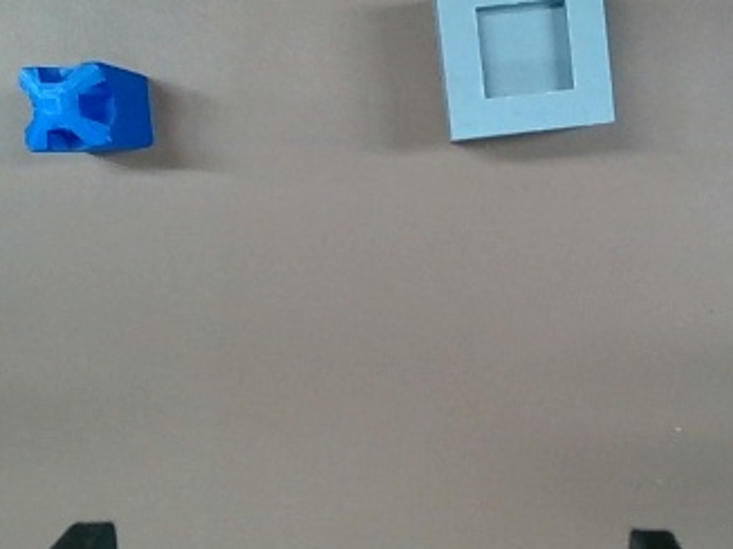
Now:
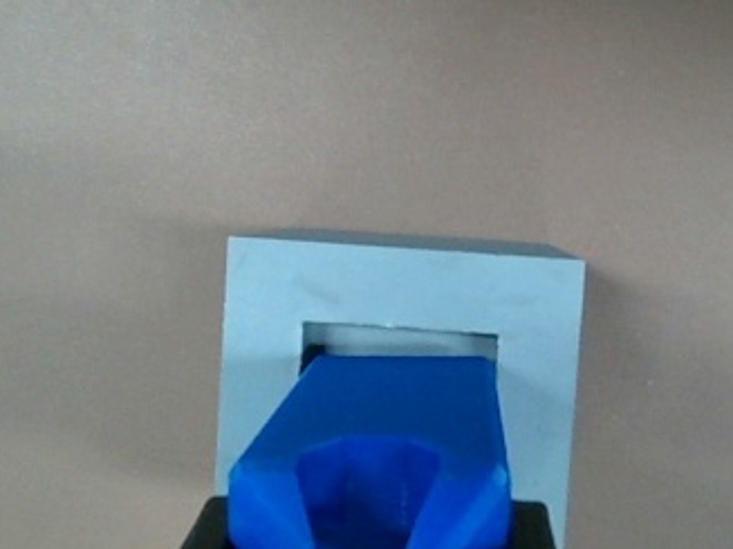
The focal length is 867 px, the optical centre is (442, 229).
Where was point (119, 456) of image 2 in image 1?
[361, 141]
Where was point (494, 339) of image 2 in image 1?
[559, 2]
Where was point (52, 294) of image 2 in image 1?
[309, 61]
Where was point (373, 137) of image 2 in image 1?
out of view
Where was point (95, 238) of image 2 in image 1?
[326, 26]
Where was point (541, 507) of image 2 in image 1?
on the gripper
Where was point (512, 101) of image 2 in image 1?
out of view
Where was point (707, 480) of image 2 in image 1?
[674, 98]
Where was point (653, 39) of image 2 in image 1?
out of view
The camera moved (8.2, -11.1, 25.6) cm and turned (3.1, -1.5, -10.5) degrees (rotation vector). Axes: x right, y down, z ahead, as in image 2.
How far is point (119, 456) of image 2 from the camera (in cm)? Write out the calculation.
Match in image 1: (361, 141)
Lens distortion: small
Corrected for the turn = (361, 141) rotated by (-3.1, 1.5, 10.5) degrees = (397, 177)
Shift in y = 177 - 456 = -279 px
Pixels from centre = 177 - 229 = -52 px
Depth = (focal length * move down - pixels from centre * move ahead) / shift = (867 * (-11.1) - (-52) * 25.6) / (-279) = (-9623.7 - (-1331.2)) / (-279) = -8292.5 / (-279) = 29.7 cm
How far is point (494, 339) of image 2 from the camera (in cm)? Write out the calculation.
Match in image 1: (559, 2)
Lens distortion: small
Corrected for the turn = (559, 2) rotated by (-3.1, 1.5, 10.5) degrees = (615, 77)
Shift in y = 77 - 339 = -262 px
Pixels from centre = 77 - 229 = -152 px
Depth = (focal length * move down - pixels from centre * move ahead) / shift = (867 * (-11.1) - (-152) * 25.6) / (-262) = (-9623.7 - (-3891.2)) / (-262) = -5732.5 / (-262) = 21.9 cm
